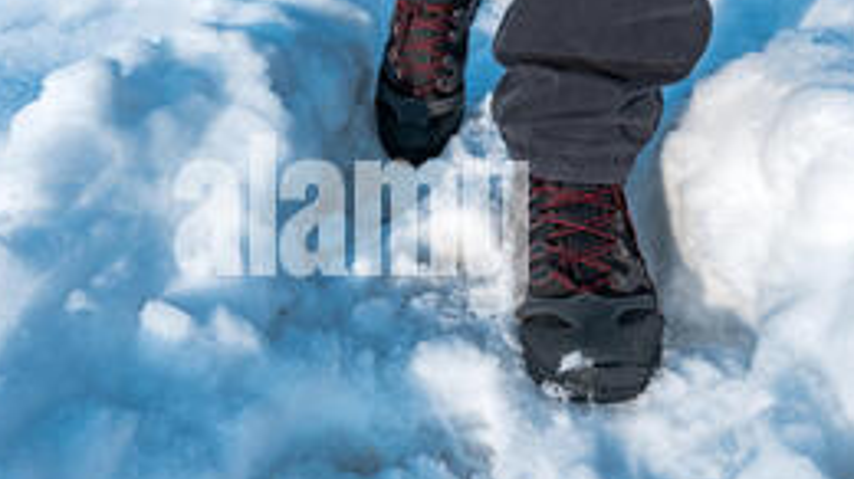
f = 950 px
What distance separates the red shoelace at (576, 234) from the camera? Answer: Somewhere near 75.7 cm.
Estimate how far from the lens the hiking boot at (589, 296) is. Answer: Roughly 72.8 cm from the viewpoint.
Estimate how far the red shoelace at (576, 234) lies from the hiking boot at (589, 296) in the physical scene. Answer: I'd say 5.7 cm.
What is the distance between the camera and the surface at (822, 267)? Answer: The camera is 70.6 cm from the surface at (822, 267).
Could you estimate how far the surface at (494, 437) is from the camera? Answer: I'd say 68.3 cm.
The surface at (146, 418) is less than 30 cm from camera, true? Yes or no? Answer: no
